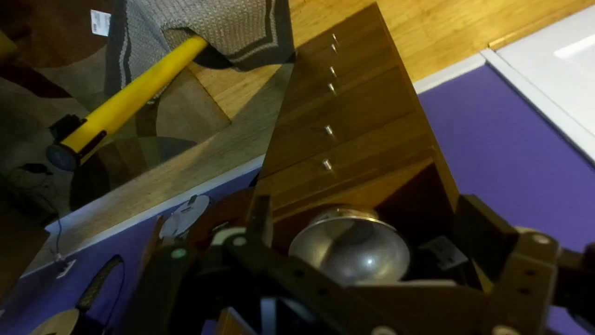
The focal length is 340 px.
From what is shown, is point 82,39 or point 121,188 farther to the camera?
point 121,188

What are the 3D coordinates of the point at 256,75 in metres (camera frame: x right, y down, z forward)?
(-0.206, -0.450, 1.625)

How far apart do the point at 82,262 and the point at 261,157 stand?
4.284 feet

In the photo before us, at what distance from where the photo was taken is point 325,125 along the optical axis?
30.30 inches

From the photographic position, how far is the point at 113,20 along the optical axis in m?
1.452

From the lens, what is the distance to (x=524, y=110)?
3.421ft

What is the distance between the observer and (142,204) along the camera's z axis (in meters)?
2.129

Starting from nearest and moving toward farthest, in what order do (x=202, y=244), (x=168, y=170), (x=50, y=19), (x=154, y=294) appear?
(x=154, y=294) < (x=202, y=244) < (x=50, y=19) < (x=168, y=170)

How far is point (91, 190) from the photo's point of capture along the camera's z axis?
207.0 centimetres

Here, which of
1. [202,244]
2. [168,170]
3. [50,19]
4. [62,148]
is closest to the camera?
[62,148]

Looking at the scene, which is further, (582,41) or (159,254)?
(582,41)

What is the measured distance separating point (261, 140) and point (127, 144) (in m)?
0.731

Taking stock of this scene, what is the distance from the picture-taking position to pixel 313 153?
0.696 m

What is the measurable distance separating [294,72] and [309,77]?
17.7 centimetres

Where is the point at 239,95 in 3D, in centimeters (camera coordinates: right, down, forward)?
(-30.0, -36.9, 168.1)

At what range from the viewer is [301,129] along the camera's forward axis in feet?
2.704

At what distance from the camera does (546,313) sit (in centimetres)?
7.7

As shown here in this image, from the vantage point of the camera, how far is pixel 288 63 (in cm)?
152.6

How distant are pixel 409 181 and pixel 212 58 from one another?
122.0 cm

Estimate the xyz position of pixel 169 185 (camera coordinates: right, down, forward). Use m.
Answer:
(-0.774, 0.094, 2.022)

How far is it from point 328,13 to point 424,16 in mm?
395

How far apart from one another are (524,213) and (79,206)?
2360 millimetres

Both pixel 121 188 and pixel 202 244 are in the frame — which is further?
pixel 121 188
